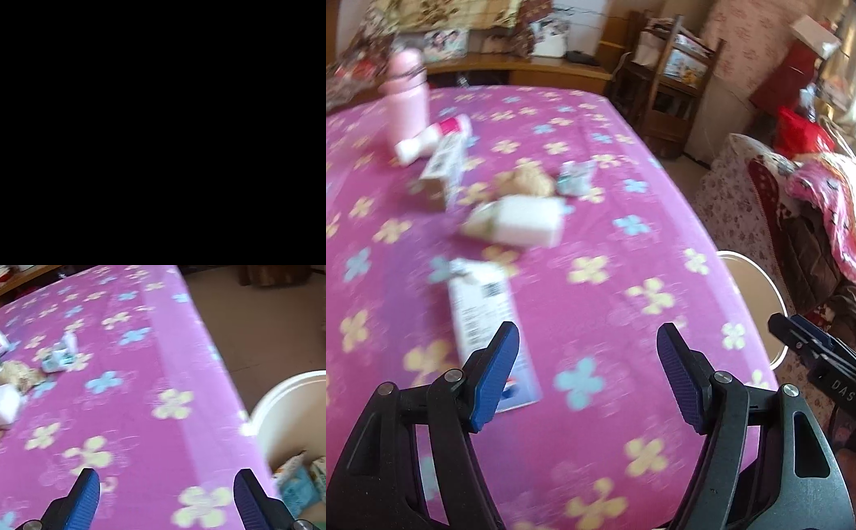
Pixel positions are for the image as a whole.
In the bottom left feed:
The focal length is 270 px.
<question>Check: the silvery scrap at (x=61, y=358) nearer than 20 cm to camera? Answer in JSON.</question>
<answer>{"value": false}</answer>
<question>Please identify which of the pink flowered worktop at (x=143, y=368) and the spot at pixel (x=112, y=442) is nearest the camera. Answer in JSON.</question>
<answer>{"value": "spot at pixel (x=112, y=442)"}</answer>
<question>If you measured straight from the silvery scrap at (x=61, y=358) to the pink flowered worktop at (x=143, y=368) with a ruler, what would you get in cm? Answer in JSON.</question>
<answer>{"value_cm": 11.5}</answer>
<question>Which is nearer to us in this shot, the spot at pixel (x=126, y=290) or the spot at pixel (x=65, y=384)? Answer in JSON.</question>
<answer>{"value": "spot at pixel (x=65, y=384)"}</answer>
<question>quick check: the spot at pixel (x=145, y=463) or the spot at pixel (x=65, y=403) closer to cam? Answer in JSON.</question>
<answer>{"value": "spot at pixel (x=145, y=463)"}</answer>
